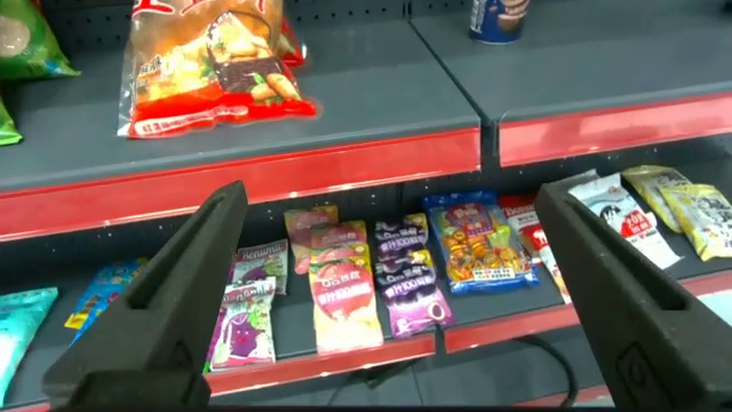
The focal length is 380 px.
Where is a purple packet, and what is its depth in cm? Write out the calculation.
Position in the image: (400, 235)
Edge pixels: (377, 242), (427, 230)
Size in the image = √((427 − 377)² + (242 − 230)²) = 51 px
True size ≈ 10.3 cm
Distance = focal length × true size / size in the image = 380 × 10.3 / 51 = 76.7 cm
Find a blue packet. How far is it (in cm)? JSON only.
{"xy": [486, 258], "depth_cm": 68.9}
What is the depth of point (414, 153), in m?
0.337
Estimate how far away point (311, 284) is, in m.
0.660
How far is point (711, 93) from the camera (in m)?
0.370
